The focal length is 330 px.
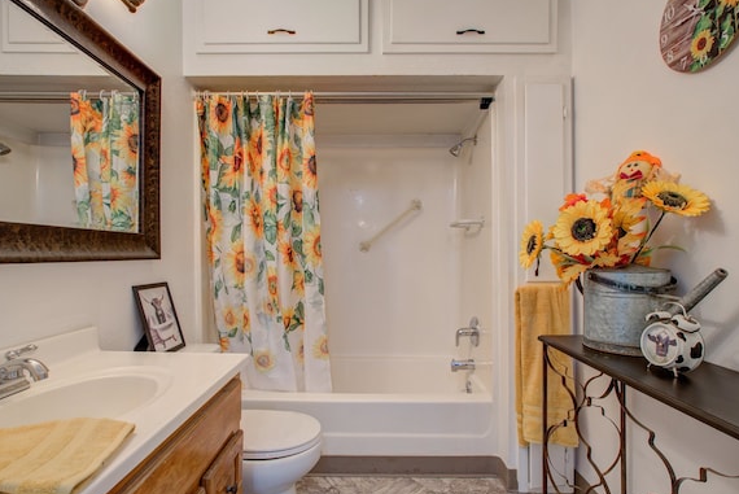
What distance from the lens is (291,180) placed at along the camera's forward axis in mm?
1650

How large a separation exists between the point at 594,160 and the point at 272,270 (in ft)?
4.96

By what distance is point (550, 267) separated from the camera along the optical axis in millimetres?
1485

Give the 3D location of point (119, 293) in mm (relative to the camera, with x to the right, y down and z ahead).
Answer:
(-882, 167, 1167)

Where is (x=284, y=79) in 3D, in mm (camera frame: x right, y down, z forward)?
(-407, -799, 1616)

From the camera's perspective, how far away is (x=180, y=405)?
675 millimetres

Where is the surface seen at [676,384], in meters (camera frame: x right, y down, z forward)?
(0.70, 0.31, 0.73)

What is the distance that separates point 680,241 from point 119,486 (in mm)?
1473

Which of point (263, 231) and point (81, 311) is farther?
point (263, 231)

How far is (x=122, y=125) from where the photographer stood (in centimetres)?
119

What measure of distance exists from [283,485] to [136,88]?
1.54 m

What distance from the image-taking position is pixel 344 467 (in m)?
1.56

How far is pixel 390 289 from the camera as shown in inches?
97.7

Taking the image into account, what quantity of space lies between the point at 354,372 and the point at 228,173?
5.24 feet

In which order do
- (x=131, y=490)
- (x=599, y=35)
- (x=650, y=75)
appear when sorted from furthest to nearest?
(x=599, y=35)
(x=650, y=75)
(x=131, y=490)

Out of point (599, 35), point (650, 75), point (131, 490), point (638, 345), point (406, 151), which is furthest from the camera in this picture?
point (406, 151)

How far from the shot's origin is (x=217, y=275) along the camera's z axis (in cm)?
161

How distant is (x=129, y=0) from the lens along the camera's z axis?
1.10 metres

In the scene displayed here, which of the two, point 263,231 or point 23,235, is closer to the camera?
point 23,235

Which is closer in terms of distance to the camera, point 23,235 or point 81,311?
point 23,235

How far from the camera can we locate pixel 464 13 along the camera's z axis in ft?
5.11

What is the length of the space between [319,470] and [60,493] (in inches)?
55.7

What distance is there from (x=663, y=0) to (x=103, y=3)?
1819mm
